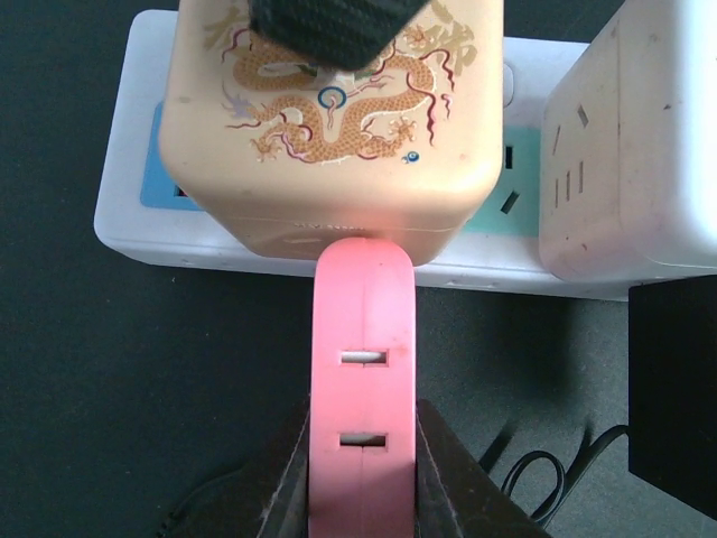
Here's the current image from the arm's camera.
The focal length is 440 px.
Of point (x=570, y=355) and point (x=251, y=92), which sits deeper in the scene?
point (x=570, y=355)

Work out how far point (x=20, y=275) is from the camera's viewpoint.
151 millimeters

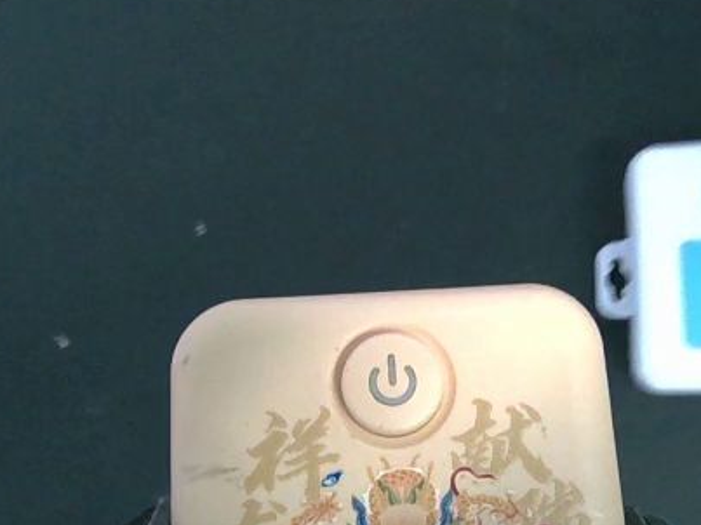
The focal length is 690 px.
Of point (x=618, y=58) and point (x=14, y=465), which sits deeper in the scene?
point (x=14, y=465)

Work out how far point (x=442, y=65) is from the camera's viewpoint.
280 millimeters

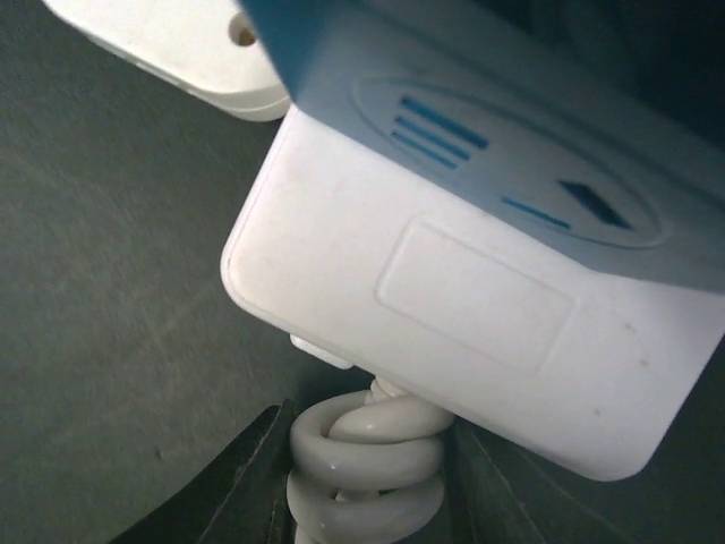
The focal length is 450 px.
Of point (x=202, y=302) and point (x=377, y=317), which sits deeper in the scene?
point (x=202, y=302)

Work out how far point (x=369, y=524) is from the camera's viewpoint.
78 millimeters

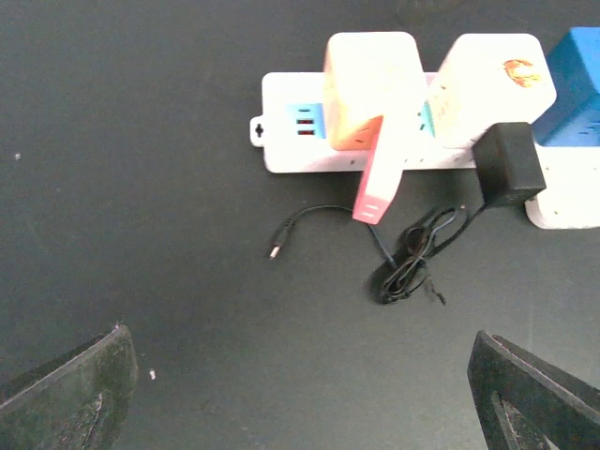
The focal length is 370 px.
Of point (x=513, y=202) and point (x=581, y=160), which sits deeper in the scene?
point (x=581, y=160)

Work out how far point (x=285, y=292) is from the camera's viewpoint.
259 millimeters

